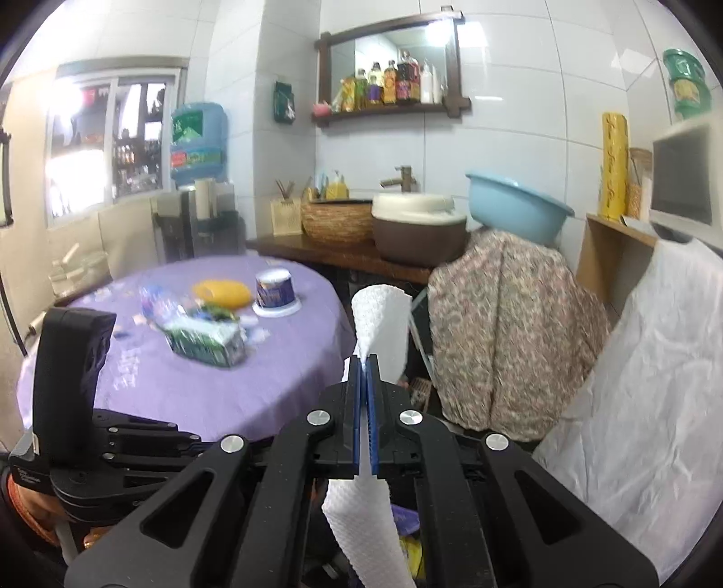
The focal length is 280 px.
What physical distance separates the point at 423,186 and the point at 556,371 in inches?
34.05

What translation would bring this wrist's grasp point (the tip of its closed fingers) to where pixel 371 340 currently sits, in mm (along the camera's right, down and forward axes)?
(3, -15, -4)

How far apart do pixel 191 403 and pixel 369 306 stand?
0.884 feet

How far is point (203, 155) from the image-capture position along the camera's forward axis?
96.1 centimetres

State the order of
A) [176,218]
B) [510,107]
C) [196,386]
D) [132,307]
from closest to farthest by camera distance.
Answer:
[196,386] < [132,307] < [510,107] < [176,218]

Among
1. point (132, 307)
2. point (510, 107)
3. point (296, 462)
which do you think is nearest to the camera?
point (296, 462)

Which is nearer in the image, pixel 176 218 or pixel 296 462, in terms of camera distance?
pixel 296 462

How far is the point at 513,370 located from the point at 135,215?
163.5 centimetres

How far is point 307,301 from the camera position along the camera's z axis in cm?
52.4

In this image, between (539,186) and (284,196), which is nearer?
(539,186)

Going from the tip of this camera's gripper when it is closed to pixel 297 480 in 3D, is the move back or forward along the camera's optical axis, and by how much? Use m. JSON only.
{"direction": "back", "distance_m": 0.076}

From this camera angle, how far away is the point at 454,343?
2.309 feet

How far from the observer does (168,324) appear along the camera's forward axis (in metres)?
0.33

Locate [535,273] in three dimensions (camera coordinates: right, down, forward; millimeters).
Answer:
(404, -45, 557)

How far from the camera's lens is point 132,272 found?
102.4 centimetres

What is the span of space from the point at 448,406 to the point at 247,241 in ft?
3.24

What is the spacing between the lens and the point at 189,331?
1.056 feet

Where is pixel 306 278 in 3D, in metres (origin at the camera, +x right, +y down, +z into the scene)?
(-0.129, -0.032, 0.632)

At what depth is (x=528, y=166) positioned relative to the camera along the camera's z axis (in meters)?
0.83

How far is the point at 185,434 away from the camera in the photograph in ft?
0.49

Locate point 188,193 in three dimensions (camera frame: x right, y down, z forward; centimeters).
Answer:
(-71.5, -40.6, 93.0)

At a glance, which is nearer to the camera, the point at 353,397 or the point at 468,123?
the point at 353,397

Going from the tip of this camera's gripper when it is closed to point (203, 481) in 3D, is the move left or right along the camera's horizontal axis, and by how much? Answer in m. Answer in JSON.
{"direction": "left", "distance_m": 0.042}

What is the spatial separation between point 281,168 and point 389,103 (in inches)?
22.07

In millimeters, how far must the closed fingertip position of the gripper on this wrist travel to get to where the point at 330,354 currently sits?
268

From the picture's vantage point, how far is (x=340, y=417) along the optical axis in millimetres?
83

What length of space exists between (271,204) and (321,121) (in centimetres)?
51.2
